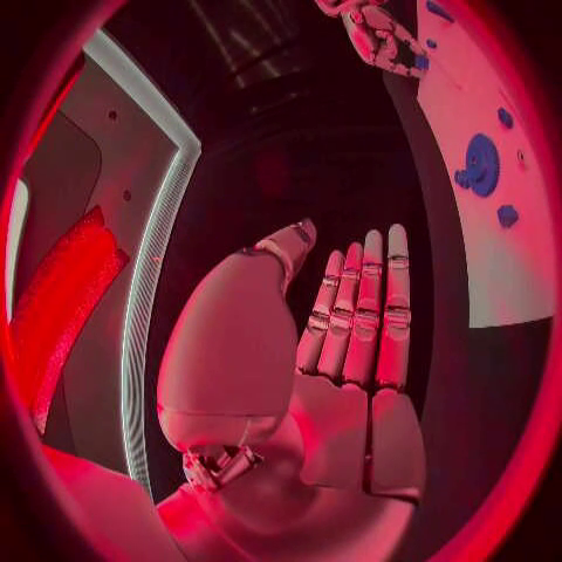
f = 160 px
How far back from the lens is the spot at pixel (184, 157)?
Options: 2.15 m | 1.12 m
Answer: 1.12 m
